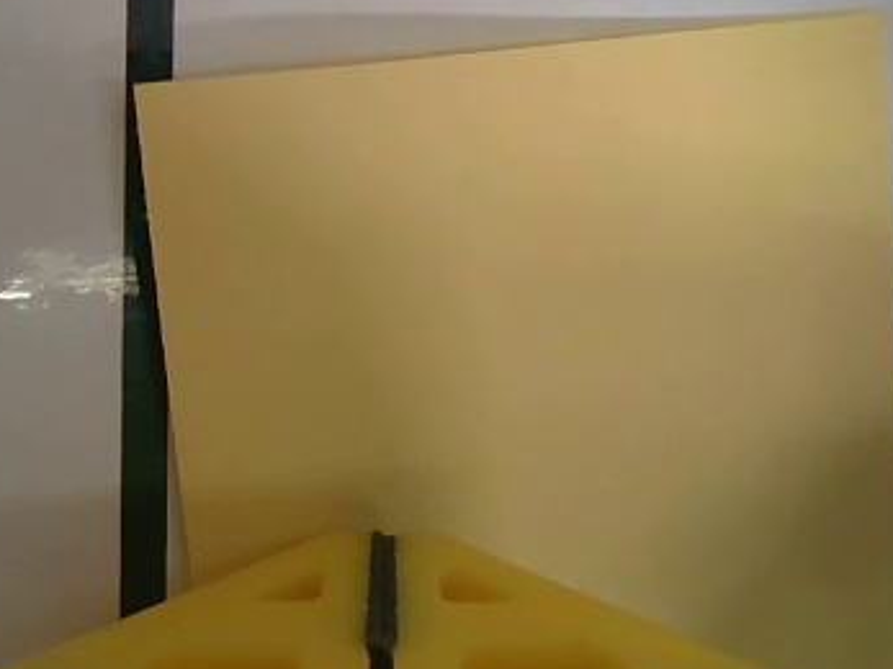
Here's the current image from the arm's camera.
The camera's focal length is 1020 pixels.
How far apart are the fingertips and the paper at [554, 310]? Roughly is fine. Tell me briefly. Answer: 3 cm.
